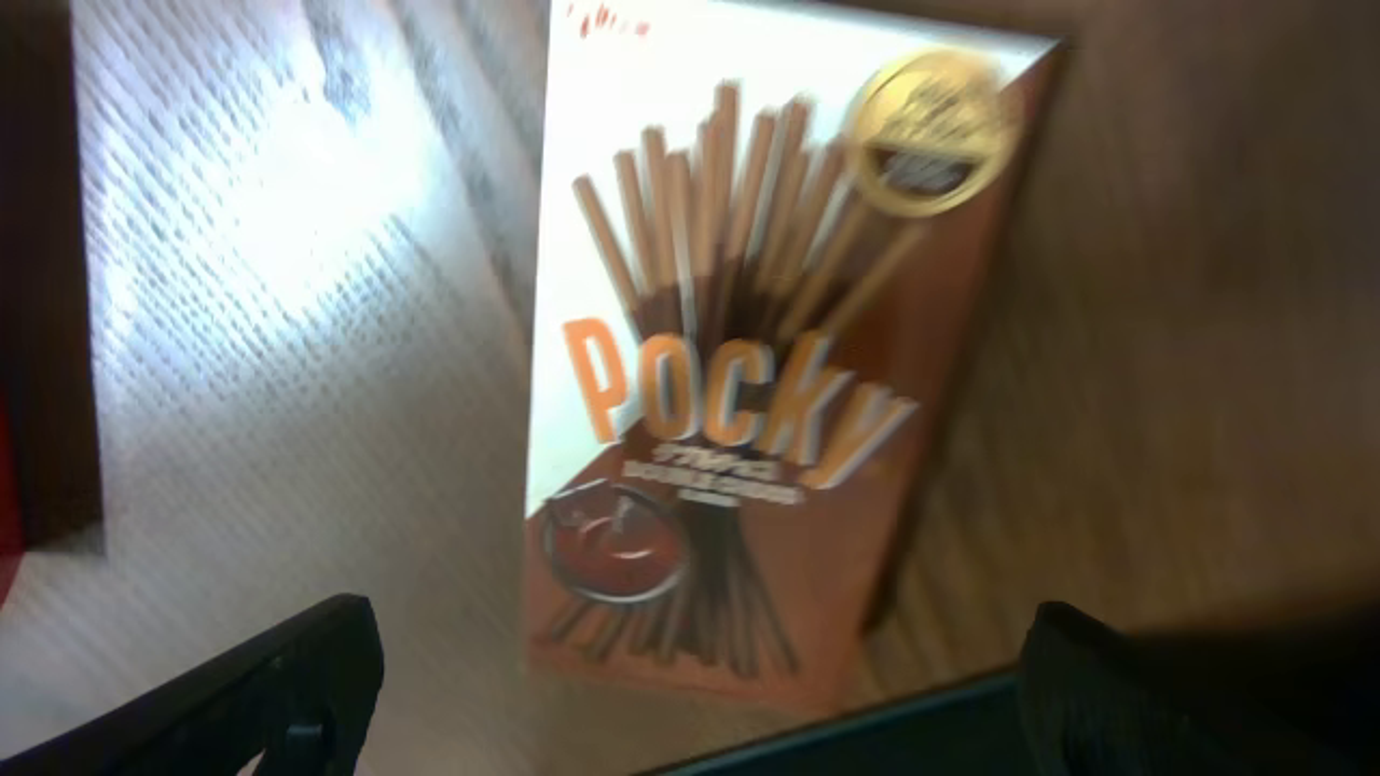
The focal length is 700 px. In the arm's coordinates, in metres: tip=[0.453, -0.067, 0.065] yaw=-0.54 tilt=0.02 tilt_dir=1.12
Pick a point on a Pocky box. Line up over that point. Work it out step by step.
Pocky box: at (788, 139)
Where the gripper would land: (691, 457)
Error right in the picture ≈ 0.014 m
Error up in the picture ≈ 0.060 m
Picture right, in the arm's axes = (cos(yaw), sin(yaw)) = (cos(-0.54), sin(-0.54)) = (0.858, -0.514)
Picture up, in the arm's axes = (-sin(yaw), cos(yaw)) = (0.514, 0.858)
Move = error right * picture right + error up * picture up = 0.014 * (0.858, -0.514) + 0.060 * (0.514, 0.858) = (0.043, 0.044) m
Target = tip + move = (0.453, -0.067) + (0.043, 0.044) = (0.496, -0.023) m
Distance to move = sqrt(0.043^2 + 0.044^2) = 0.062 m
Lined up to begin with (within 0.02 m)? 0.062 >= 0.02, so no
